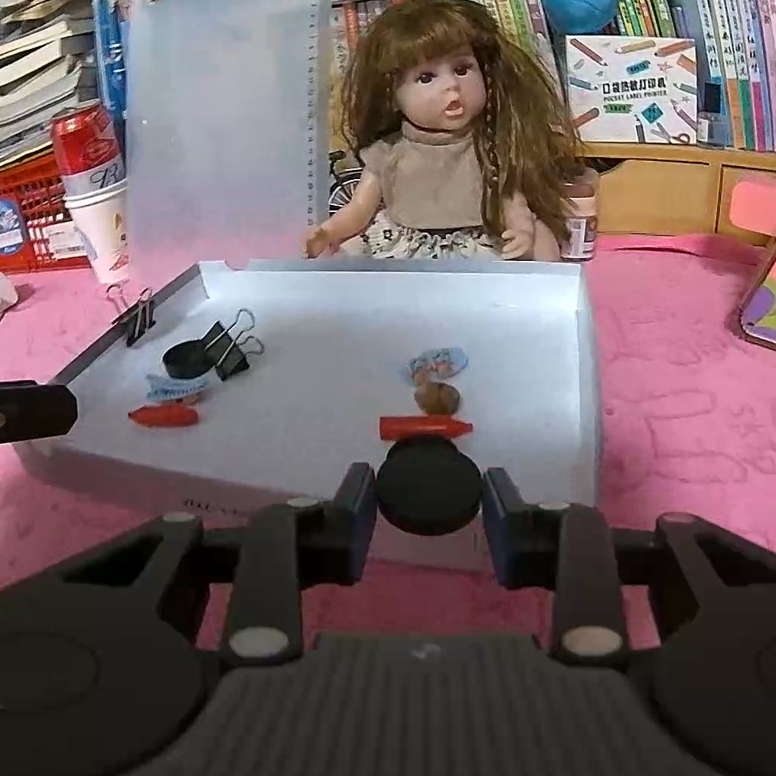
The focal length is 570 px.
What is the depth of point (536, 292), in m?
0.38
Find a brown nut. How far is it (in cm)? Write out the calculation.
Location: (435, 397)
Endpoints: (414, 398), (461, 398)
Apparent span = 461 − 414 = 47 px
Physical span ≈ 2.4 cm
Depth = focal length × physical span / apparent span = 570 × 2.4 / 47 = 29.1 cm
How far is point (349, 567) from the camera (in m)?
0.10
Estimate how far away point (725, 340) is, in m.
0.34
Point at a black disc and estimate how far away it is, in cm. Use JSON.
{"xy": [427, 487], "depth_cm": 14.3}
